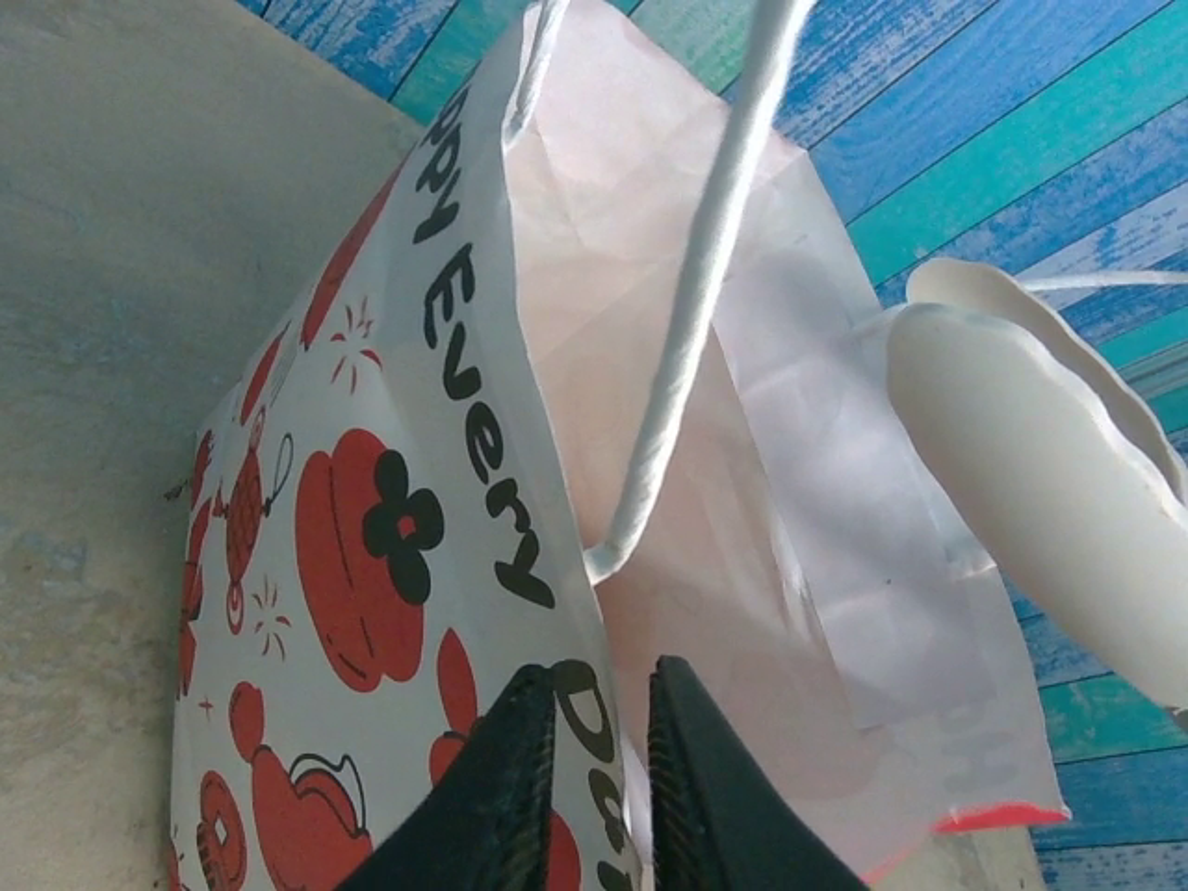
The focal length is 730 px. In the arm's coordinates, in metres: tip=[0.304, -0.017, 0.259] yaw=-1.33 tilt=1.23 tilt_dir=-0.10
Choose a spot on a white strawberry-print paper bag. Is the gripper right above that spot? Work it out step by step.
White strawberry-print paper bag: at (394, 511)
Spot straight below the gripper: (119, 862)
Error right in the image ~ -0.012 m, ignoring height (the point only appears right of the landing spot because of the viewpoint)
Error up in the image ~ 0.046 m
Image right, in the arm's axes = (cos(yaw), sin(yaw)) = (cos(-1.33), sin(-1.33)) = (0.238, -0.971)
Image up, in the arm's axes = (-sin(yaw), cos(yaw)) = (0.971, 0.238)
Move = error right * image right + error up * image up = -0.012 * (0.238, -0.971) + 0.046 * (0.971, 0.238) = (0.042, 0.023) m
Target = tip + move = (0.304, -0.017) + (0.042, 0.023) = (0.346, 0.006) m
Length of the move = sqrt(0.042**2 + 0.023**2) = 0.048 m
Lined up (within 0.02 m)? 0.048 >= 0.02, so no
